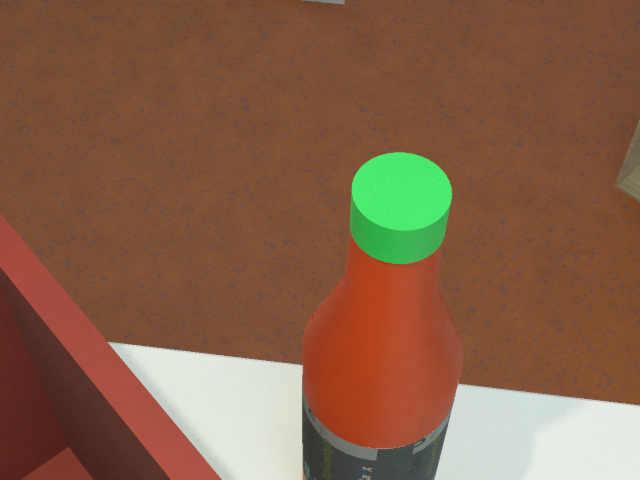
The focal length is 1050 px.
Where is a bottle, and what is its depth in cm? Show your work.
Pixel: (384, 335)
Endpoints: (311, 316), (451, 316)
Apparent span = 451 - 311 = 140 px
Physical span ≈ 5.1 cm
Distance from the camera = focal length · physical span / apparent span = 1050 · 5.1 / 140 = 38.2 cm
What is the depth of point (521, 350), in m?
1.582
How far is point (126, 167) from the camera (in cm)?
178.4
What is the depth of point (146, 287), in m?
1.641
